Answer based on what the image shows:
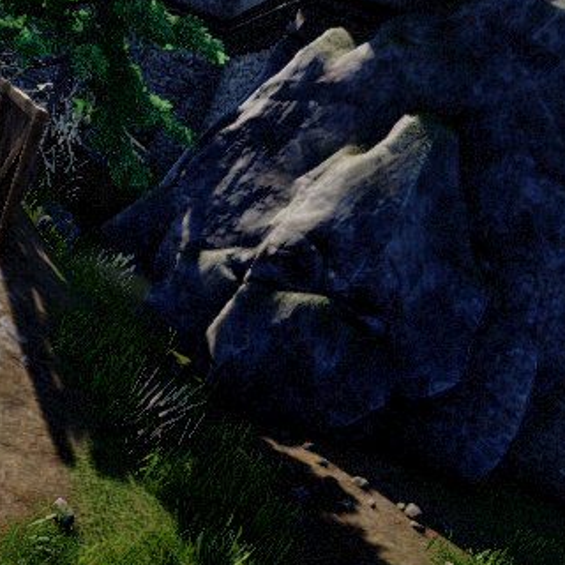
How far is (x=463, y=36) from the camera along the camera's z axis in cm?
1369

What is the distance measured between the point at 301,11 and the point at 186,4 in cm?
1183

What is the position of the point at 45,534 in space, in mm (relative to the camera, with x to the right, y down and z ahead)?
(-2043, 2163, 4429)

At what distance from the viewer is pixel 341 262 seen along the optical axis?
10.5 m

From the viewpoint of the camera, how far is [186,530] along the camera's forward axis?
17.3 feet

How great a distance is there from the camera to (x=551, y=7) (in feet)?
45.5

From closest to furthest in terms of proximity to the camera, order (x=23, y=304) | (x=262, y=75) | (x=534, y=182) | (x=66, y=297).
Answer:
(x=23, y=304) → (x=66, y=297) → (x=534, y=182) → (x=262, y=75)

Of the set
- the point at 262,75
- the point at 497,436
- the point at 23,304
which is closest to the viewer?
the point at 23,304

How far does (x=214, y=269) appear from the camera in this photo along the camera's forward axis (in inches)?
454

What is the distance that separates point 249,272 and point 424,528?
18.6 ft

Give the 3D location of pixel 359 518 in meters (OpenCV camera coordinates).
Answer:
(1.08, 3.36, 7.60)

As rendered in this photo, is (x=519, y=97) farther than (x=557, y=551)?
Yes

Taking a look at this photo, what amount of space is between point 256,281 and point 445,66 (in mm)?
6358

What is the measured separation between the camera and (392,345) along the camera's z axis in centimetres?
1036

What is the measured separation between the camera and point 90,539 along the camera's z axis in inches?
186

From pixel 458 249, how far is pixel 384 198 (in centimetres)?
178

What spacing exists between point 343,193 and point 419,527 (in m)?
6.19

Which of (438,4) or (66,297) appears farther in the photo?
(438,4)

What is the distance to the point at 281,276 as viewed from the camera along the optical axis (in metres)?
10.8

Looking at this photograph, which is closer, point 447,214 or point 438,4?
point 447,214

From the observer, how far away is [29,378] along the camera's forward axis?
6.18 m

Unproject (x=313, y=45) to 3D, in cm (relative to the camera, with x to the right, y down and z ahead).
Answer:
(64, -523, 1422)

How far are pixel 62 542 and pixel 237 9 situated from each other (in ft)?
77.4
